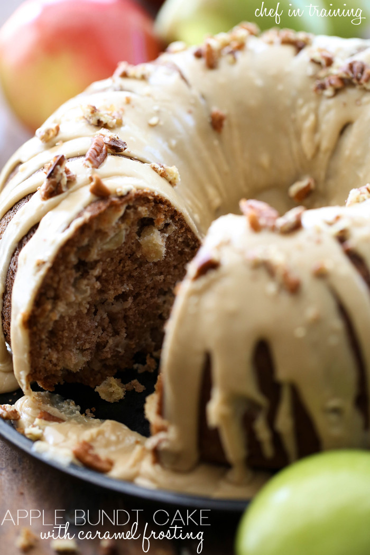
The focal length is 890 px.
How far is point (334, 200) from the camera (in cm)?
39.7
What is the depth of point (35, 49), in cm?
47.8
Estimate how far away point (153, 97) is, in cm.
38.0
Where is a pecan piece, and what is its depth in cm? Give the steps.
Location: (56, 178)
Edges: (46, 200), (64, 156)
Size in pixels = sqrt((64 - 46)^2 + (200 - 156)^2) = 48 px
Real size: about 1.7 cm
Distance = focal length * real size / size in pixels = 890 * 1.7 / 48 = 31.5 cm
